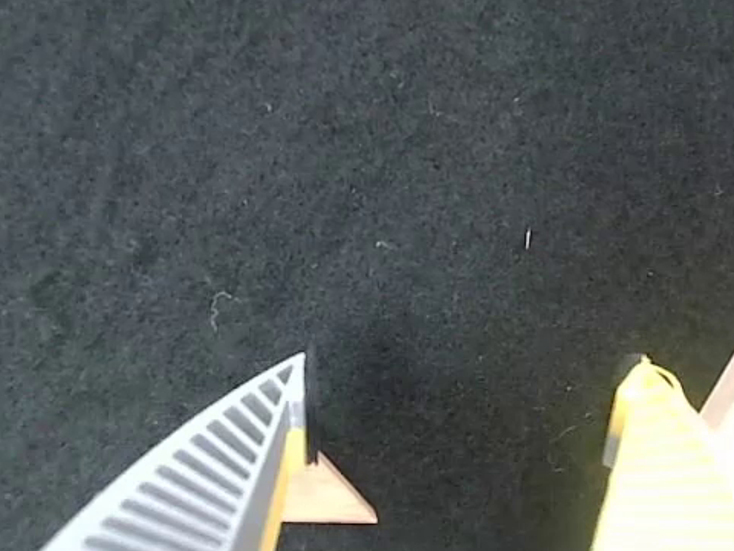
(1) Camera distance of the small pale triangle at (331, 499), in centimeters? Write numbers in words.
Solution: fifteen centimetres
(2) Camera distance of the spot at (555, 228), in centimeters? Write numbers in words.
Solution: fifteen centimetres
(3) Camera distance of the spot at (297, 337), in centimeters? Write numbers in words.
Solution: fifteen centimetres
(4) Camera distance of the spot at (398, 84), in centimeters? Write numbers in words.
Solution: fifteen centimetres
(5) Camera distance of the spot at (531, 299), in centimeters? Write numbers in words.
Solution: fifteen centimetres
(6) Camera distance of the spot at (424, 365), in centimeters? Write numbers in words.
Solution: fifteen centimetres
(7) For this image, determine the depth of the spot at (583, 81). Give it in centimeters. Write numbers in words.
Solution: fifteen centimetres
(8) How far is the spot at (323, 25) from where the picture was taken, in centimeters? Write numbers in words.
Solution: fourteen centimetres
